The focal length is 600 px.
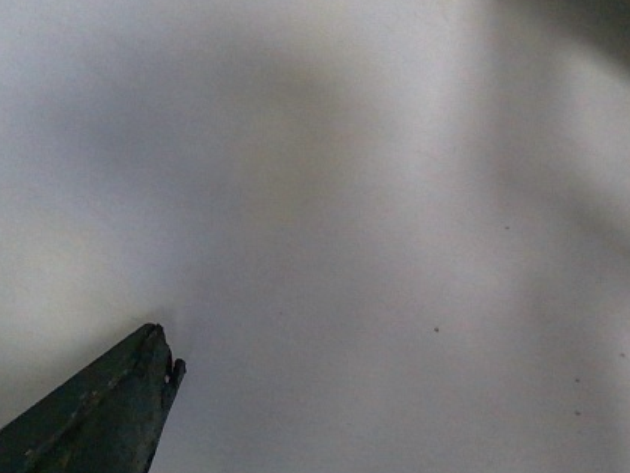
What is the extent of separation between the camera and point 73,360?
0.101 metres

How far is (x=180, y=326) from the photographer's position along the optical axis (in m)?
0.109

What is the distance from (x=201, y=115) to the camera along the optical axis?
124 mm

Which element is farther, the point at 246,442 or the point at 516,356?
the point at 516,356

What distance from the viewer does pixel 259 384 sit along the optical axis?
0.112 m

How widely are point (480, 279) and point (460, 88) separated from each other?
0.052m

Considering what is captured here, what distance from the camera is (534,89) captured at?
0.169m

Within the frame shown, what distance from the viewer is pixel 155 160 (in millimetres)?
117

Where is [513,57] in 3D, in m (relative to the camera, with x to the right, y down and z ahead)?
(0.057, -0.051, 0.169)

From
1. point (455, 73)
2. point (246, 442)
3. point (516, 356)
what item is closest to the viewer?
point (246, 442)

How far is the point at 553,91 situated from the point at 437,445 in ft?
0.358

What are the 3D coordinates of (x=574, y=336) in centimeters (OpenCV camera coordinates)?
(6.5, 2.5, 14.5)

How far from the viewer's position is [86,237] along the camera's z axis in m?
0.108

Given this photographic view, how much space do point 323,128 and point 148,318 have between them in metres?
0.057

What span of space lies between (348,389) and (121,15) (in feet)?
0.289

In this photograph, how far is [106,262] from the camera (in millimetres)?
108

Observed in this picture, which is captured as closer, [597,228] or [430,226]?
[430,226]

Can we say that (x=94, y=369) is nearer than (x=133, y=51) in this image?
Yes

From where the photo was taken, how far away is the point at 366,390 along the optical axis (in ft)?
0.392

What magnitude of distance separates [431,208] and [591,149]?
0.211 ft

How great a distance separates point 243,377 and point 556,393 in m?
0.076

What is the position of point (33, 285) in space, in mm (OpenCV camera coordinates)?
(-47, 8, 103)

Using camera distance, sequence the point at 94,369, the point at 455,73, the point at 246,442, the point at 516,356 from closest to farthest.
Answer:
1. the point at 94,369
2. the point at 246,442
3. the point at 516,356
4. the point at 455,73
